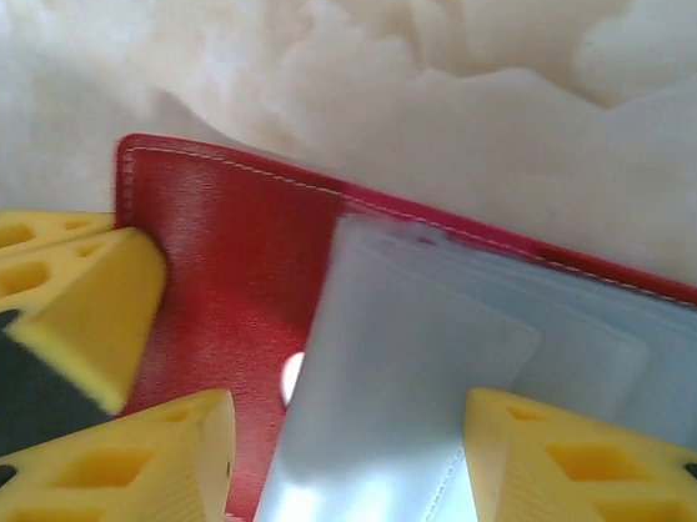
The off-center distance of the red cover at (241, 222) from the gripper centerline is 2.5 cm to the left.
Ignoring sideways offset, the red cover at (241, 222) is ahead of the fingertips along the gripper's axis by 3.7 cm.
To face the red cover at (241, 222) head-on, the arm should shift in its camera frame up.
